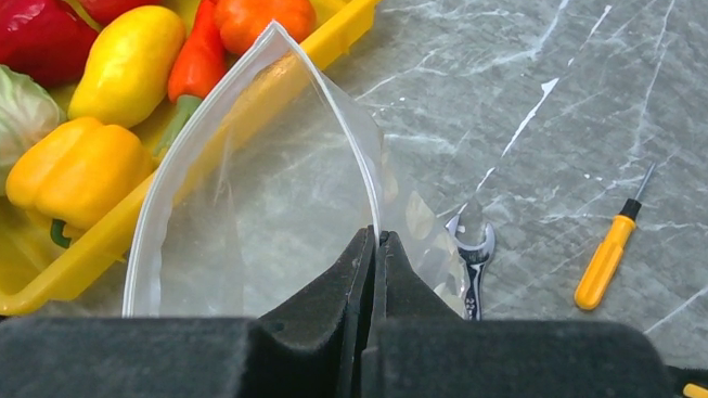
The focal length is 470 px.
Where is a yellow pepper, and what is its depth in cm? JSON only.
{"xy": [72, 177], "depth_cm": 31.1}
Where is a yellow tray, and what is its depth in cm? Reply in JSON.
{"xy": [17, 272], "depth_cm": 32.2}
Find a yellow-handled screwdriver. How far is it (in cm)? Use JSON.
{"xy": [605, 259], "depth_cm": 36.1}
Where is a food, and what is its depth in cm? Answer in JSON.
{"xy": [24, 31], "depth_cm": 35.6}
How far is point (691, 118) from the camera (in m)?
0.429
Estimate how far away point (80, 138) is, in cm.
32.8
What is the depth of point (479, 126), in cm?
41.6
